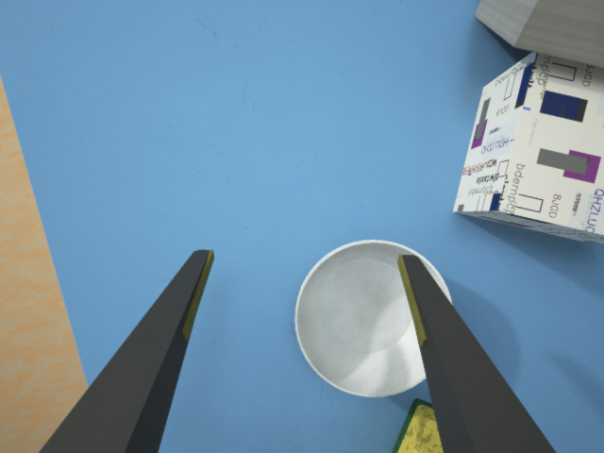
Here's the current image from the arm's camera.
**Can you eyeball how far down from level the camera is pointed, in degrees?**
88

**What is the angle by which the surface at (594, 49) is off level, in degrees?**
39

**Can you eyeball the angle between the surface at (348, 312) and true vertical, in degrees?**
90

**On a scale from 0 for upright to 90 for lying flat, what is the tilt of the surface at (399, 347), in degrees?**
47

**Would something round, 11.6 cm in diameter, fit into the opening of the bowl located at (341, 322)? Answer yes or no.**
no

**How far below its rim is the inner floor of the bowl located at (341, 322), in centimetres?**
2.5

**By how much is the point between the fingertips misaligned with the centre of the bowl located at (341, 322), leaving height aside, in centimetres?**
5.1

